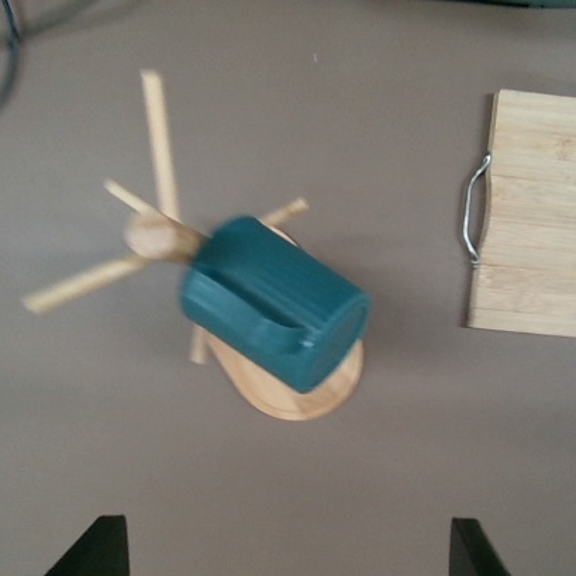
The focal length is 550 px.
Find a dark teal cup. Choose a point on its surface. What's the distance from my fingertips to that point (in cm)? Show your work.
Where the fingertips would meet: pixel (288, 550), depth ≈ 16.4 cm
Dark teal cup: pixel (254, 289), depth ≈ 31.1 cm
Ahead = object depth - fingertip depth = 31.1 - 16.4 = 14.7 cm
Right of the fingertips ≈ -2.9 cm
Down from the fingertips ≈ -9.3 cm
Distance = √(ahead² + right² + down²) = √(14.7² + (-2.9)² + (-9.3)²) = 17.6 cm
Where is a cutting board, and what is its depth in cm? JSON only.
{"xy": [530, 280], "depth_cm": 55.7}
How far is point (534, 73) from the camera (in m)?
0.551
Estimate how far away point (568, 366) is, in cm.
58.4
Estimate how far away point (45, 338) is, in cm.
57.0
